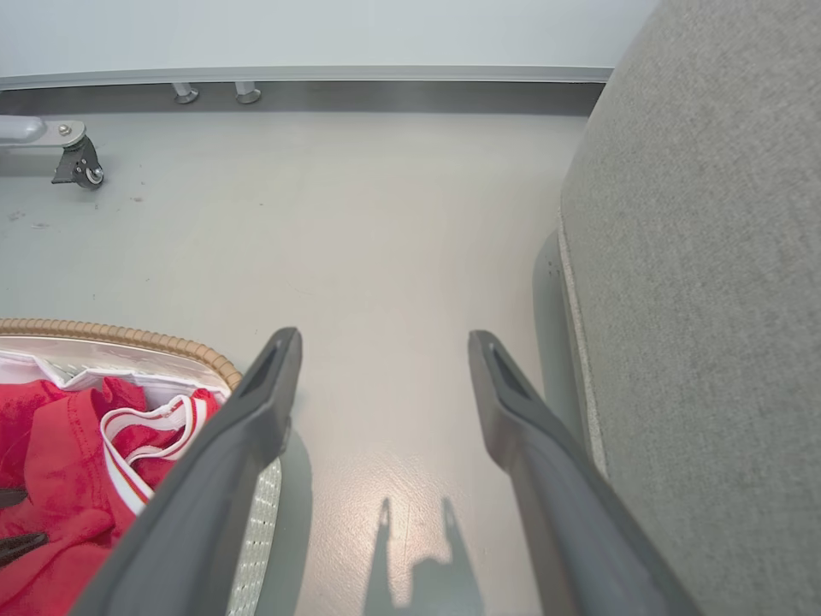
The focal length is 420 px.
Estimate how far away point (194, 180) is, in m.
0.57
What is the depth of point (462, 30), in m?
0.48
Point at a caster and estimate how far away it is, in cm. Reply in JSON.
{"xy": [78, 168], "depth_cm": 52.8}
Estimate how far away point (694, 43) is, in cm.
19.0
